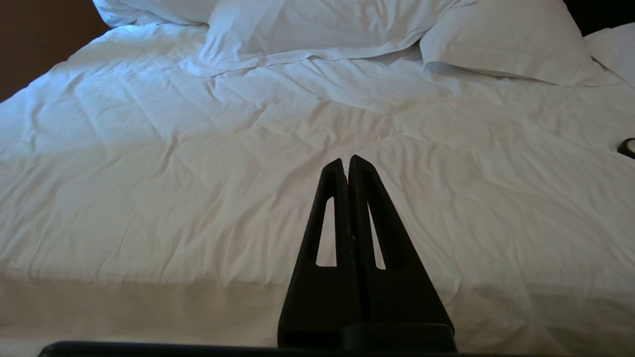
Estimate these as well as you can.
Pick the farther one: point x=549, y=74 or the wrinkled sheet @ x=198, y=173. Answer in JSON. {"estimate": "point x=549, y=74"}
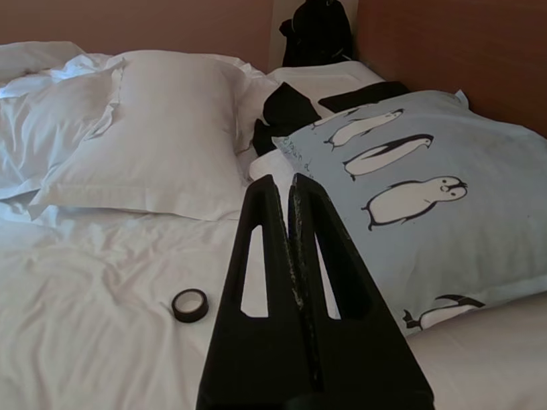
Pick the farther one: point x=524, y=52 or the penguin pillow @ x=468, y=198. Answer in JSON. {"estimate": "point x=524, y=52"}
